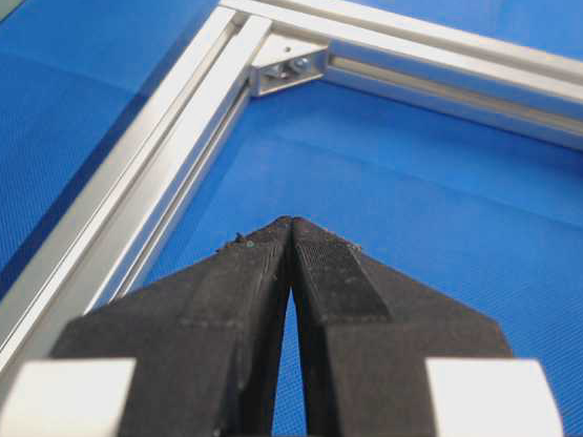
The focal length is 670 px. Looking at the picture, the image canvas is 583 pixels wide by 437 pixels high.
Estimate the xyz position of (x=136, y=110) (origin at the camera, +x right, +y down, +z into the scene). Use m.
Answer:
(-0.071, -0.049, 0.306)

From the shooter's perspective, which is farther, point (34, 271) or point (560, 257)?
point (560, 257)

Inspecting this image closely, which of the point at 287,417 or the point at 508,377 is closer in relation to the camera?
the point at 508,377

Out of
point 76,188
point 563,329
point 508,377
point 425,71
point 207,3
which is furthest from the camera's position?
point 207,3

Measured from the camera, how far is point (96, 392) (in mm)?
65

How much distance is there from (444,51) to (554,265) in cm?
10.9

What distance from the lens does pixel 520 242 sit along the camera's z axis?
270mm

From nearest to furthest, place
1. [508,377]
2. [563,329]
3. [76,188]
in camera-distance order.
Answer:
[508,377] → [563,329] → [76,188]

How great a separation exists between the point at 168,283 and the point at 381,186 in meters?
0.198

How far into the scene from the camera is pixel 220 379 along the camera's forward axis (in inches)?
2.63

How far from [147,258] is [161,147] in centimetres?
4.8

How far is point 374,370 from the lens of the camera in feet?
0.224

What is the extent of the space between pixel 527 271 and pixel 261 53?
151mm

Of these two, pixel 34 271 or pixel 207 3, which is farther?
pixel 207 3

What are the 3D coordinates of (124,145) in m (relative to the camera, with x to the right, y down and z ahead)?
(-0.065, -0.028, 0.258)

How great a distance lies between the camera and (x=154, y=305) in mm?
84

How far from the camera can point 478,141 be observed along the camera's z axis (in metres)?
0.305

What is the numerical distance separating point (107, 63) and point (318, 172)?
0.123 meters

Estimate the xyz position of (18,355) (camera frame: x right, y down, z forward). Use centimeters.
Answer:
(-8.4, 4.2, 20.5)

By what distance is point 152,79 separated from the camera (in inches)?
12.59

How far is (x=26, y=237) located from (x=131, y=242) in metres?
0.056

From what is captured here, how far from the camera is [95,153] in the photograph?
0.942 ft

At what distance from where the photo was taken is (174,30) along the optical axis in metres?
0.344
